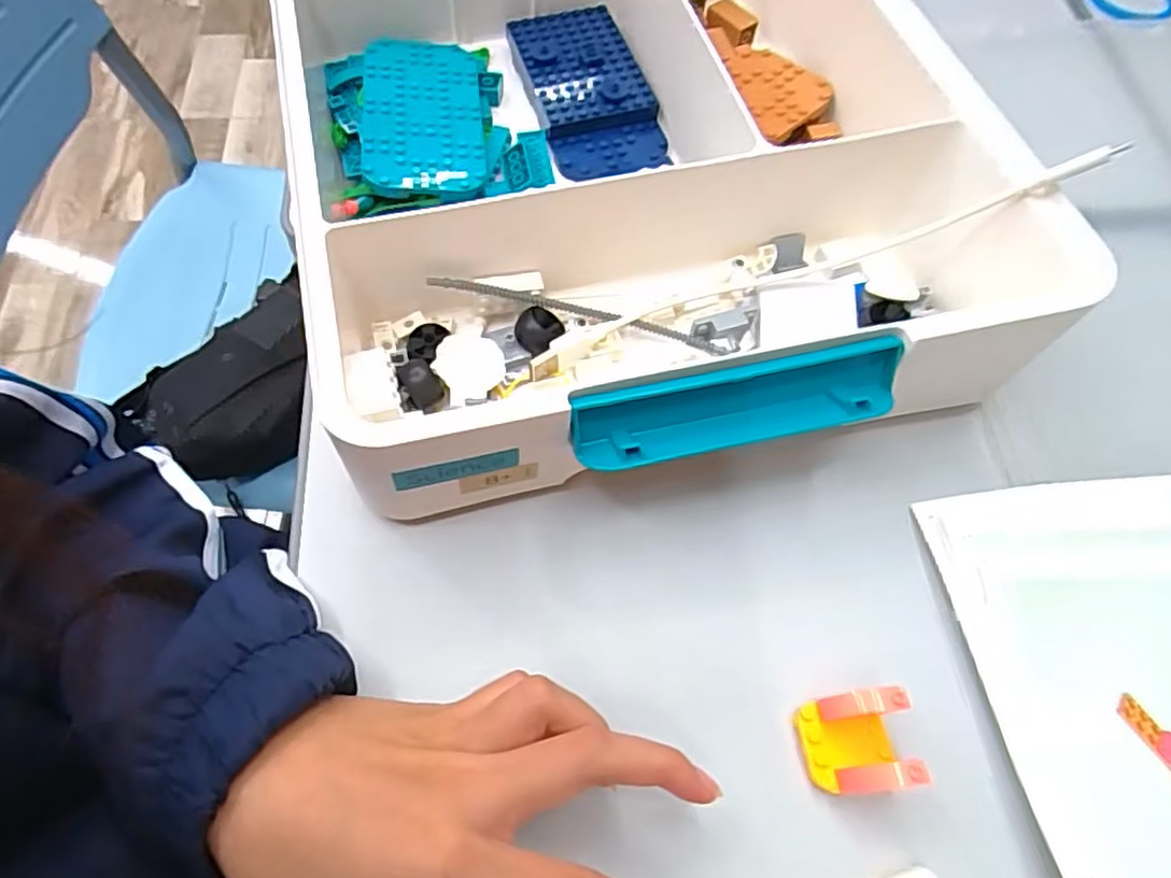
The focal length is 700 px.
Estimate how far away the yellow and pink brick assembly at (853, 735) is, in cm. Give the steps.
Endpoints: (794, 735), (911, 705)
Physical size ≈ 4.3 cm
Apparent size = √((911 - 794)² + (735 - 705)²) = 121 px
Distance from the camera = focal length · physical size / apparent size = 700 · 4.3 / 121 = 24.9 cm
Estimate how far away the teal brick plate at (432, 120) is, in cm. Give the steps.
Endpoints: (423, 42), (423, 196)
Physical size ≈ 8.4 cm
Apparent size = 196 - 42 = 154 px
Distance from the camera = focal length · physical size / apparent size = 700 · 8.4 / 154 = 38.2 cm
